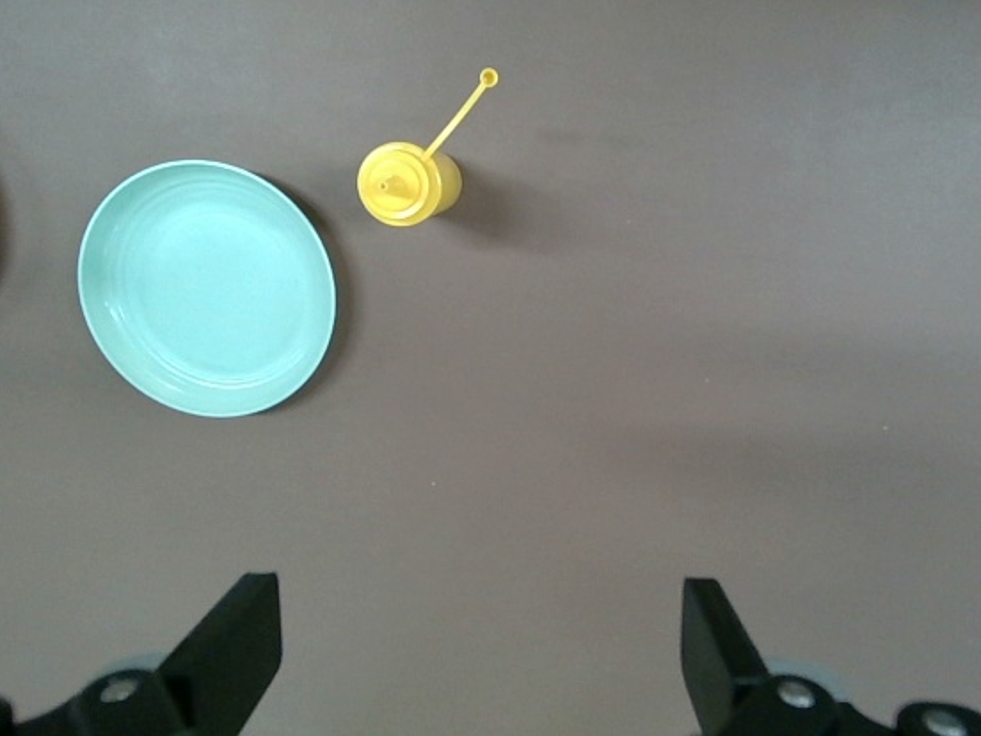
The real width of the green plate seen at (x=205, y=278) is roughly 19.9cm.
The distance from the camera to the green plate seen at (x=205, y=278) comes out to 53.8cm.
